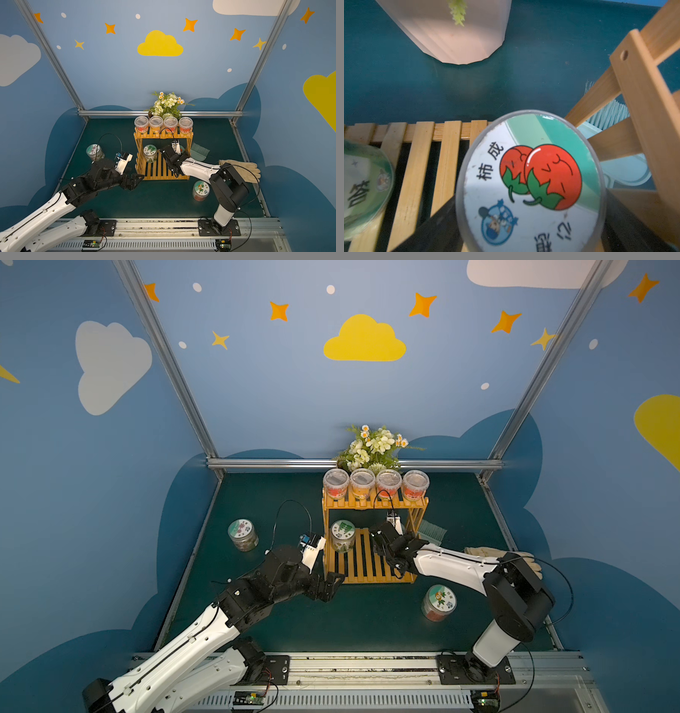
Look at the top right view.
You point straight at the seed container at column 530, row 181 after moving 1 mm right and 27 mm up.
